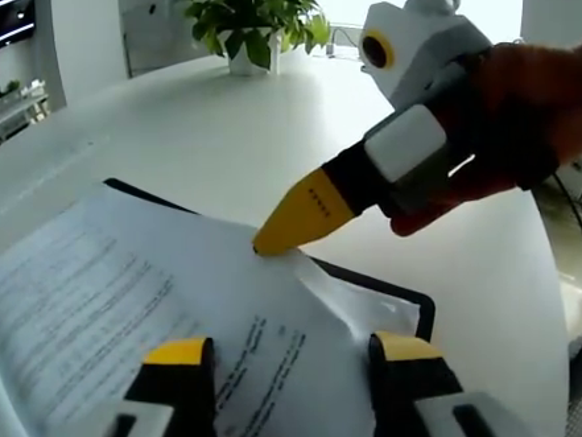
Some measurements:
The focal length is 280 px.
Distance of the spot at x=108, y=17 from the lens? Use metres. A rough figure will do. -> 1.67 m
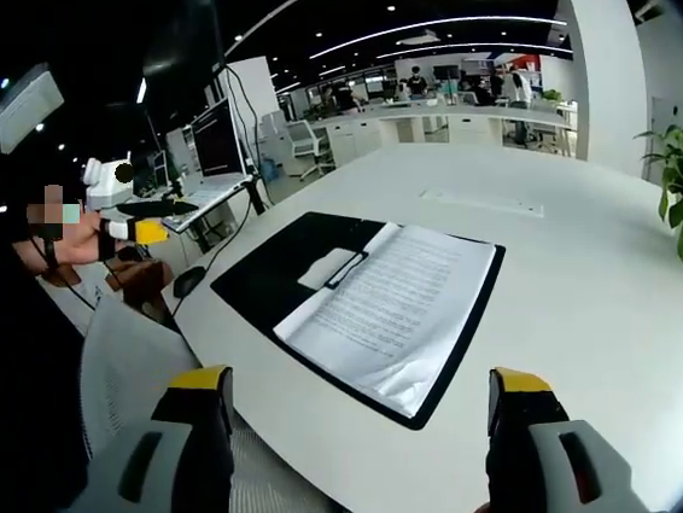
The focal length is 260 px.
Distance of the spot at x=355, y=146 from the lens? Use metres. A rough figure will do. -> 2.79 m
